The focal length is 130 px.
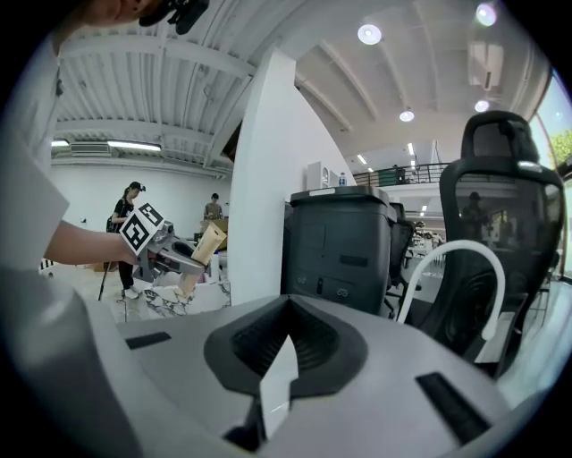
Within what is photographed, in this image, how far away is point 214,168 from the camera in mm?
3112

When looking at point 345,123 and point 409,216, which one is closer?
point 409,216

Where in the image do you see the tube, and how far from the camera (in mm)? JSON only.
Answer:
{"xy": [208, 241], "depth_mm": 263}

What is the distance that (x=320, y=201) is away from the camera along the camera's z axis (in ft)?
2.18

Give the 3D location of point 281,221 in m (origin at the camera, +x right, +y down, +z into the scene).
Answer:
(-0.041, -0.044, 0.739)

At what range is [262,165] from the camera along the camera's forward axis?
0.64 metres

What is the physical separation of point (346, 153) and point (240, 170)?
236.34 inches

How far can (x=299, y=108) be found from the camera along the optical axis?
76.66 inches

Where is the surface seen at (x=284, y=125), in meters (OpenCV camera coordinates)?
(-0.024, -0.640, 0.713)

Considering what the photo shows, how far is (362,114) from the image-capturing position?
4.01 metres

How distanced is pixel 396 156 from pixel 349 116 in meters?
2.51

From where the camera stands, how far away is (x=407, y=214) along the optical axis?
3869mm

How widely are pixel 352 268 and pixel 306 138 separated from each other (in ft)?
7.64

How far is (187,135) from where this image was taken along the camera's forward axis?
187.4 cm

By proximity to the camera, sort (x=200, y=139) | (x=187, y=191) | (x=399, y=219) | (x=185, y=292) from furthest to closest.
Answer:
(x=187, y=191), (x=200, y=139), (x=399, y=219), (x=185, y=292)

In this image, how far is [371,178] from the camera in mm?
4814

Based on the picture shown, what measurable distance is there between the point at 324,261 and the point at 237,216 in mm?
489

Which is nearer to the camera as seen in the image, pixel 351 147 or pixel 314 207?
pixel 314 207
